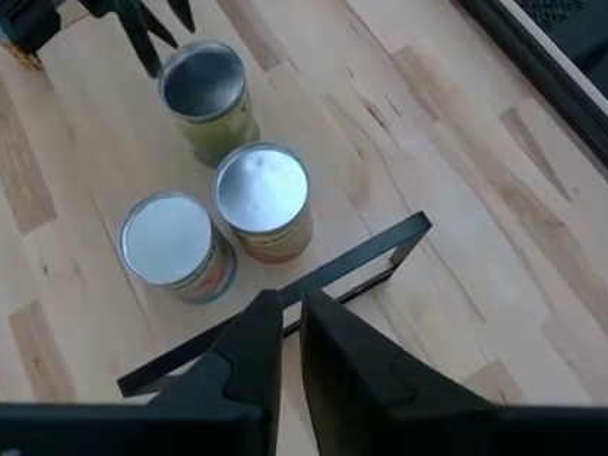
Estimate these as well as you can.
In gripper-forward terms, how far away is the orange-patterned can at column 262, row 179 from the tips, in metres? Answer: Roughly 0.232 metres ahead of the tips.
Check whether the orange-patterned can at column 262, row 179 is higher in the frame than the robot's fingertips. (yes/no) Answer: Yes.
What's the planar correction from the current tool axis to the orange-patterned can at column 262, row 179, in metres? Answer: Shift 0.001 metres left and 0.029 metres down.
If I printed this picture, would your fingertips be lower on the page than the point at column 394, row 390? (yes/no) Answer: No.
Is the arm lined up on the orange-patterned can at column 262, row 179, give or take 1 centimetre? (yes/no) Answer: no
